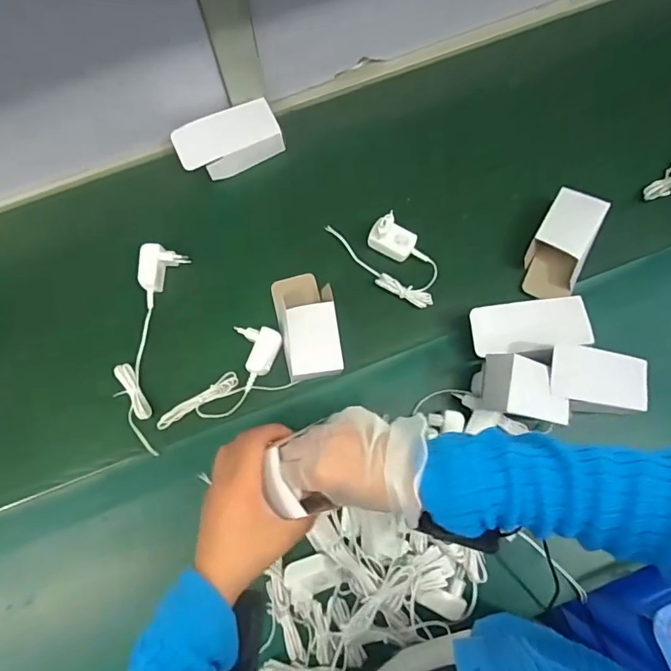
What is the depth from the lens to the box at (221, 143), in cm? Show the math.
Edges: (180, 163), (278, 124)
Real span parallel to the image plane ≈ 15.0 cm
Span in pixels = sqrt((278 - 180)^2 + (163 - 124)^2) = 105 px
Focal length ≈ 490 px
Depth = focal length * real span / span in pixels = 490 * 15.0 / 105 = 70.0 cm
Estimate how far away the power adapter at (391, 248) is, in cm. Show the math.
Edges: (325, 226), (432, 304)
Real span parallel to the image plane ≈ 17.9 cm
Span in pixels = sqrt((432 - 325)^2 + (304 - 226)^2) = 132 px
Depth = focal length * real span / span in pixels = 490 * 17.9 / 132 = 66.4 cm
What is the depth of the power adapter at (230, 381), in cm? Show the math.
Edges: (157, 428), (280, 334)
Real span parallel to the image plane ≈ 20.0 cm
Span in pixels = sqrt((280 - 157)^2 + (428 - 334)^2) = 155 px
Depth = focal length * real span / span in pixels = 490 * 20.0 / 155 = 63.2 cm
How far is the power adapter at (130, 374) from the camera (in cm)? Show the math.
Edges: (164, 247), (133, 433)
Real span parallel to the image plane ≈ 24.5 cm
Span in pixels = sqrt((164 - 133)^2 + (433 - 247)^2) = 189 px
Depth = focal length * real span / span in pixels = 490 * 24.5 / 189 = 63.5 cm
